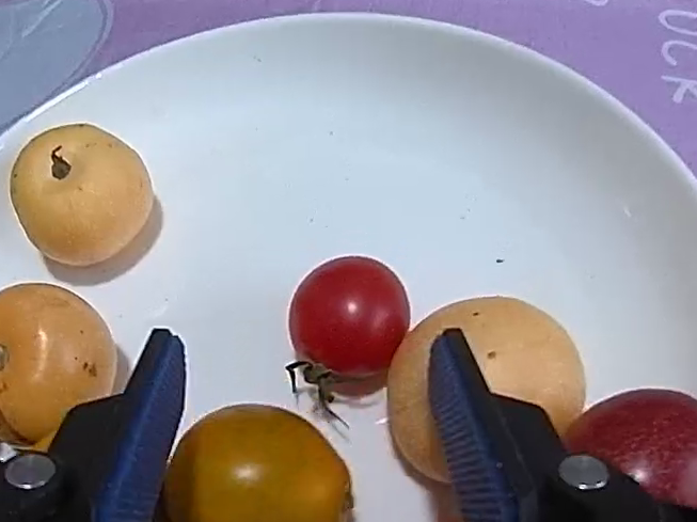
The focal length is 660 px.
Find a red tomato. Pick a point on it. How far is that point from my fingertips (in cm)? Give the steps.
Where the fingertips would meet: at (309, 365), depth ~ 12.9 cm
Red tomato: at (353, 303), depth ~ 15.4 cm
Ahead = object depth - fingertip depth = 15.4 - 12.9 = 2.5 cm
Right of the fingertips ~ 1.1 cm
Down from the fingertips ~ -0.8 cm
Straight-line distance = sqrt(ahead**2 + right**2 + down**2) = sqrt(2.5**2 + 1.1**2 + (-0.8)**2) = 2.8 cm
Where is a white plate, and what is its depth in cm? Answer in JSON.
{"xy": [448, 154], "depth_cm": 21.0}
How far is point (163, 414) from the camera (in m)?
0.10
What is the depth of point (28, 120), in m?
0.23
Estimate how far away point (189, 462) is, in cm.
12.3
